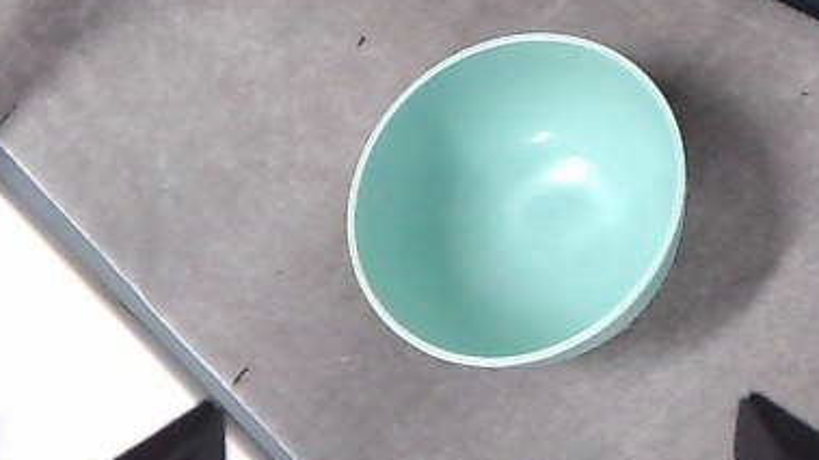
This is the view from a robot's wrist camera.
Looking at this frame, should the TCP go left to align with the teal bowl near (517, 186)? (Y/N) N
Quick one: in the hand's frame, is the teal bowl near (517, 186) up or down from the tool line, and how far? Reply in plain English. It's 60 mm down in the gripper's frame.
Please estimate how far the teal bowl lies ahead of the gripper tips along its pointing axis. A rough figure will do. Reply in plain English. 247 mm along the approach axis.
